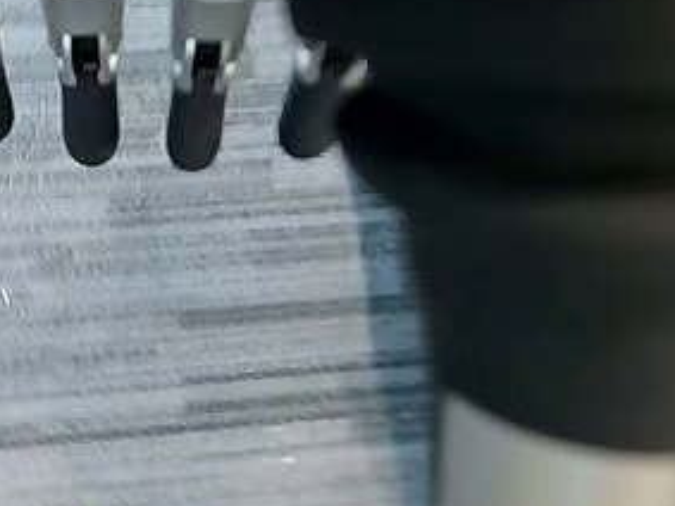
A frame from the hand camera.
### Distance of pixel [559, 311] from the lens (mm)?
Around 67 mm

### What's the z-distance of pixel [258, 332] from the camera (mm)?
Around 603 mm

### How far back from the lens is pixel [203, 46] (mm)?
Around 147 mm

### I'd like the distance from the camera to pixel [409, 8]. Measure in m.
Around 0.060 m

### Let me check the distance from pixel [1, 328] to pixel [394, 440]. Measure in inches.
Around 12.9 in

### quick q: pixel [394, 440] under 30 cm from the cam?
No

